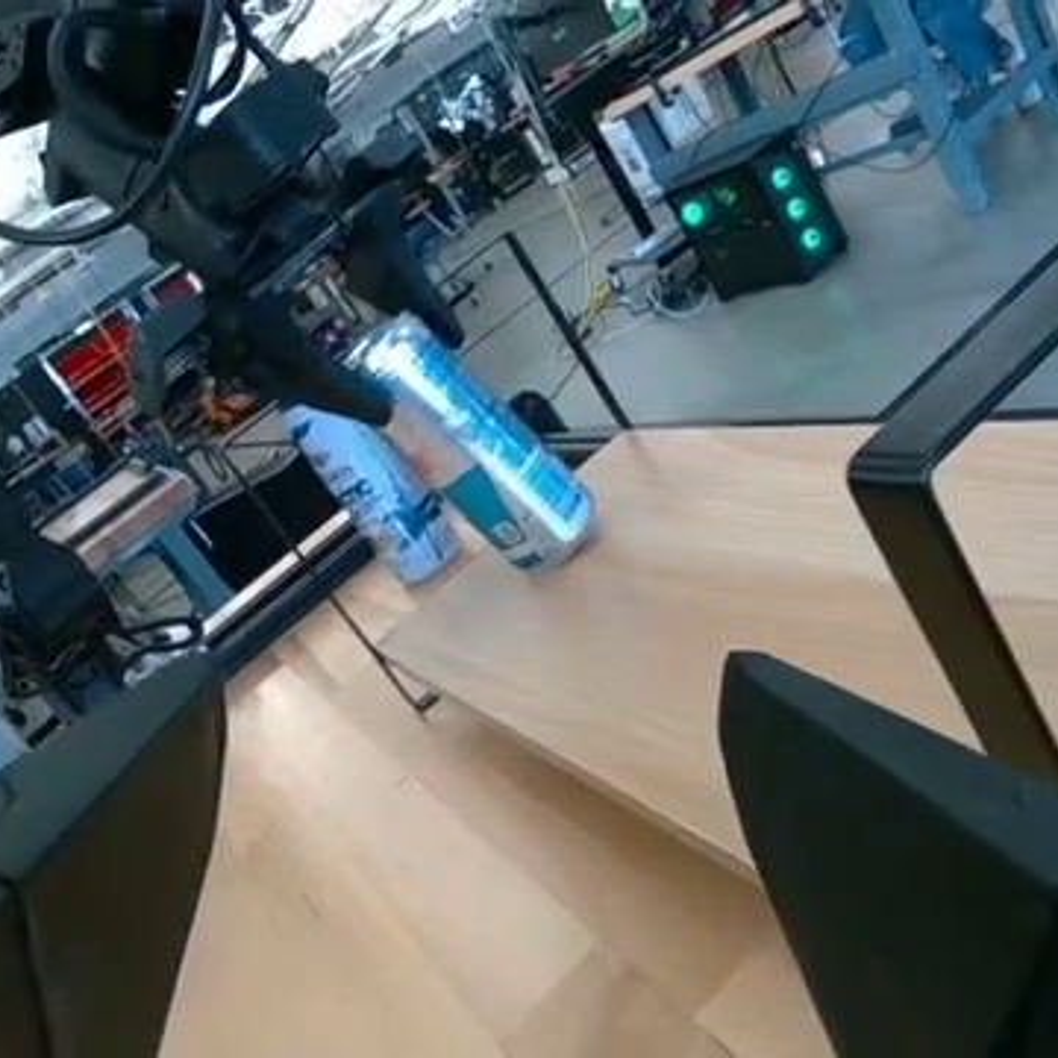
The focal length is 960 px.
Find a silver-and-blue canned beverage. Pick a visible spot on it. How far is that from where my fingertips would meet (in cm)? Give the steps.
Where the fingertips would meet: at (490, 691), depth ≈ 10.9 cm
Silver-and-blue canned beverage: at (454, 430), depth ≈ 44.3 cm
Forward = object depth - fingertip depth = 44.3 - 10.9 = 33.4 cm
Right of the fingertips ≈ 1.6 cm
Down from the fingertips ≈ -6.4 cm
Distance = sqrt(forward^2 + right^2 + down^2) = sqrt(33.4^2 + 1.6^2 + (-6.4)^2) = 34.0 cm
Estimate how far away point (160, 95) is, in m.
0.41
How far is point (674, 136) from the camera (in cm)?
371.1
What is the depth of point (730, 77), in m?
3.62
